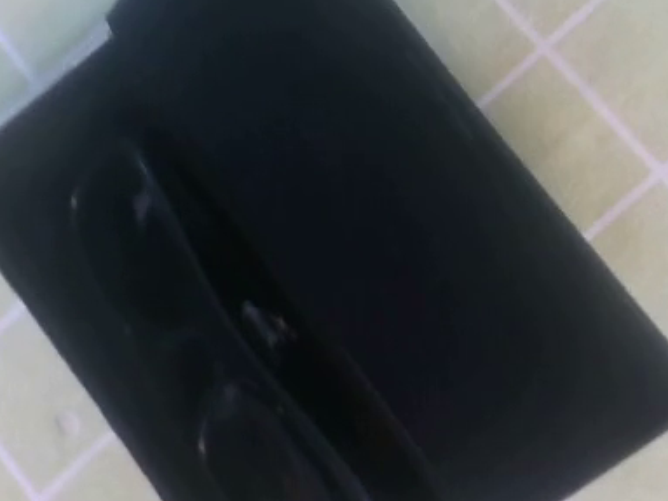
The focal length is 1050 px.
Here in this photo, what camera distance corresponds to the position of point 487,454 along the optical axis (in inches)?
9.57

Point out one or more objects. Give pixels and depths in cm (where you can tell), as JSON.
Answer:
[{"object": "case", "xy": [415, 304], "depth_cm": 24.9}, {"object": "glasses", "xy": [232, 391]}]

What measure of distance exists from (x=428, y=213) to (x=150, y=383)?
8.7 centimetres

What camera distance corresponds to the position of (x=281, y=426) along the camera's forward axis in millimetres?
269

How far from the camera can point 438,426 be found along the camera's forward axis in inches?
9.82

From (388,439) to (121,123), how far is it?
109 mm

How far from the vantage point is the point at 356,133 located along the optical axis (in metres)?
0.25

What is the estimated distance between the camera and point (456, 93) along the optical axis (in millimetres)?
238

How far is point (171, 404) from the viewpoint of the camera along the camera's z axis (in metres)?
0.27

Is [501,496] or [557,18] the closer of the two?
[501,496]

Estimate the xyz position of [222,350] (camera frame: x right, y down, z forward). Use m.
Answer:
(-0.029, 0.026, 0.273)

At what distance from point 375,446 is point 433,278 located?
0.149 feet

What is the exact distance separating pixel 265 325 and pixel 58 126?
0.08 metres

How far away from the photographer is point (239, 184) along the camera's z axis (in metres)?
0.27

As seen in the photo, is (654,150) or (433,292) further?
(654,150)

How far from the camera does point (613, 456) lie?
228 mm

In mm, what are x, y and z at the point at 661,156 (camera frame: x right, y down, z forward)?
(90, -26, 288)

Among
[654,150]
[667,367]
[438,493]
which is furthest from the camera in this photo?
[654,150]
